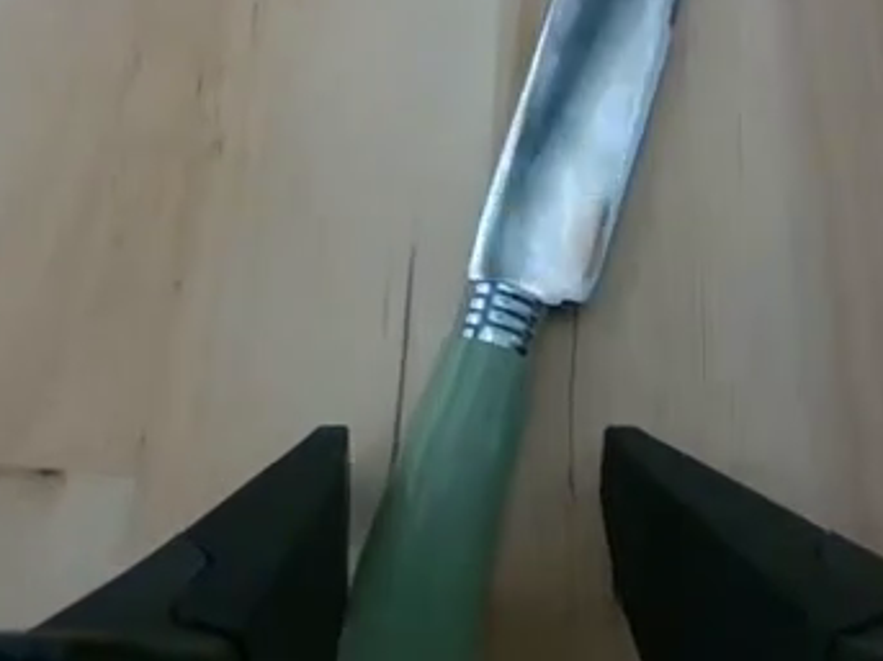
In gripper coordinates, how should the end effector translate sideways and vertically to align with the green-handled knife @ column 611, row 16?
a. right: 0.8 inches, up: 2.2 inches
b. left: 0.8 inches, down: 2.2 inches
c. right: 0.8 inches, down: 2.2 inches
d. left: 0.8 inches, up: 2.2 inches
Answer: a
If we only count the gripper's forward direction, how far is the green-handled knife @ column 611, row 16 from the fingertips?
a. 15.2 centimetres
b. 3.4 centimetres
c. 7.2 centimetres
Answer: b
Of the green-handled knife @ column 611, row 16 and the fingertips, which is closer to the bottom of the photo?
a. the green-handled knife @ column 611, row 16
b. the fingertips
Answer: b
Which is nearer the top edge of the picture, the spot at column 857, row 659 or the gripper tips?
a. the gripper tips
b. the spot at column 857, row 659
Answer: a
